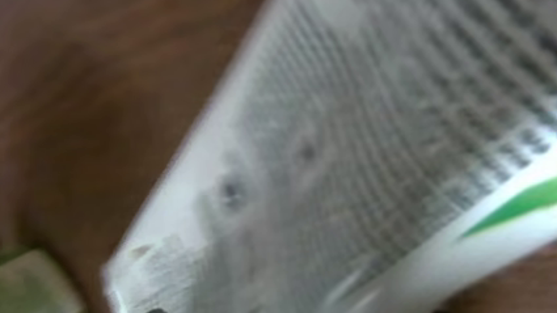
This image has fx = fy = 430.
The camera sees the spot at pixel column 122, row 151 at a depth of 0.142 m.
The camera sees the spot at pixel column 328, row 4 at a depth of 0.090 m.
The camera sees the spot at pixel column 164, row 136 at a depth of 0.129 m.
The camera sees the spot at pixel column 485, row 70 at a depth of 0.073 m.
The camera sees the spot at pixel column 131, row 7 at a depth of 0.123 m.
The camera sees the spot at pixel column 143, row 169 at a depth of 0.139 m.
